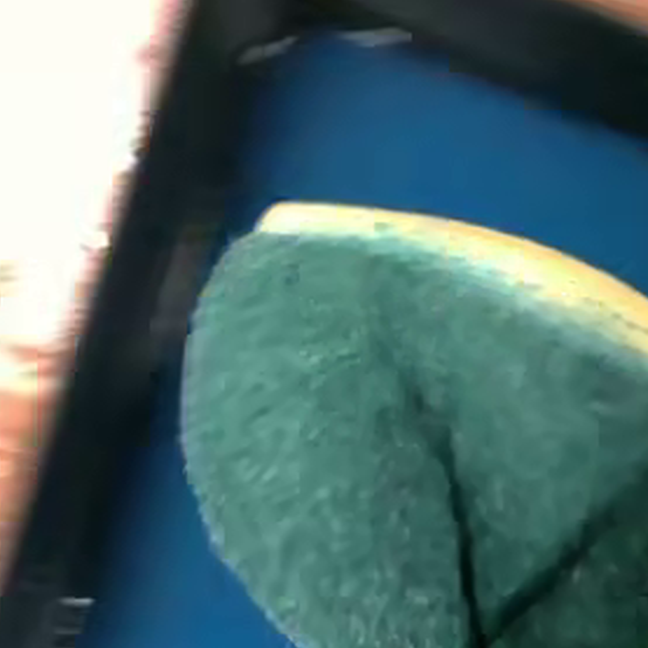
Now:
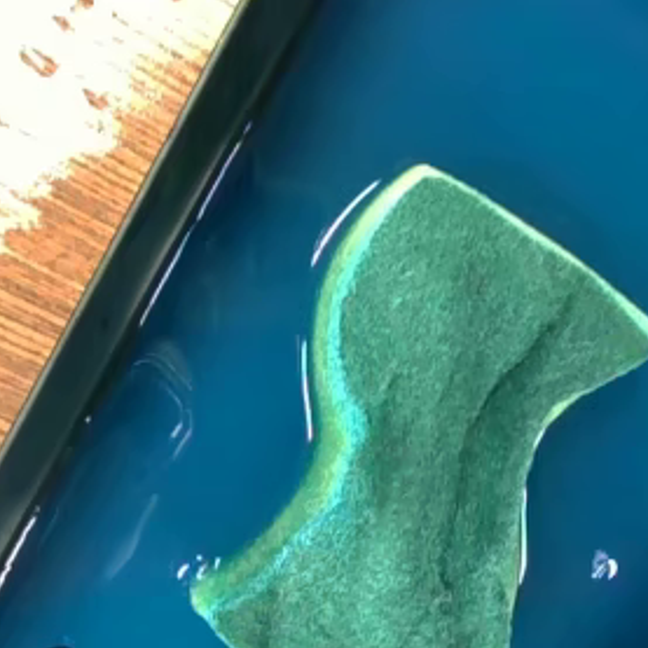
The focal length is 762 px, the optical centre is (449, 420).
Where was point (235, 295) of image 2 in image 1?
[183, 501]
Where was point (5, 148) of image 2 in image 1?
out of view
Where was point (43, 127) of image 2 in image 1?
out of view
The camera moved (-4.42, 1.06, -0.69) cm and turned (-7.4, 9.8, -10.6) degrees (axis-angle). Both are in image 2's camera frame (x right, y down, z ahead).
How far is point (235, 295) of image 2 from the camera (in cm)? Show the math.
Same point in image 1: (183, 501)
Lens distortion: small
Corrected for the turn = (183, 501) rotated by (7.4, -9.8, 10.6) degrees = (25, 338)
Parallax in x = 25 - 235 = -210 px
Pixels from centre = 25 - 449 = -424 px
Depth = (focal length * move right - pixels from centre * move ahead) / parallax = (762 * (-4.42) - (-424) * (-0.69)) / (-210) = (-3368.04 - 292.56) / (-210) = -3660.6 / (-210) = 17.4 cm
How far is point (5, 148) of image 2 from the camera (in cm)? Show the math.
Same point in image 1: out of view, so can't triangulate
Estimated depth ≈ 16.0 cm
